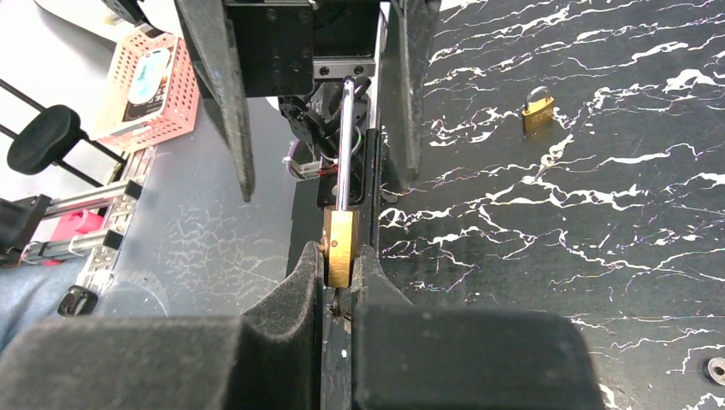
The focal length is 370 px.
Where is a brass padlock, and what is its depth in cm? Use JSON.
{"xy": [537, 113], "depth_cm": 42.2}
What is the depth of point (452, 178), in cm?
45.8
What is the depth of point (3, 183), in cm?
168.3
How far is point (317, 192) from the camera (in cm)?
53.7
